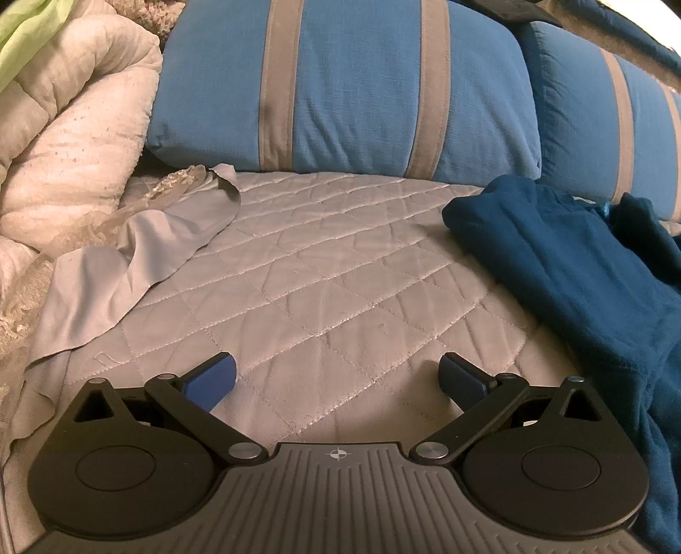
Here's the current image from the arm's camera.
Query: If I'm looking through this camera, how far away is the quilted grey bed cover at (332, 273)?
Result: 0.21 meters
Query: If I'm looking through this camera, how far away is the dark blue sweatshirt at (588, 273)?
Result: 0.18 meters
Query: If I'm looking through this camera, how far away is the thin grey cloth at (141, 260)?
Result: 0.18 meters
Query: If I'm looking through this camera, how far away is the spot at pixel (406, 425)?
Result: 0.12 meters
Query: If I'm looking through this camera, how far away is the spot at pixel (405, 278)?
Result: 0.21 meters
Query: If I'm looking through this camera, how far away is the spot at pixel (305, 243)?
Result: 0.25 meters
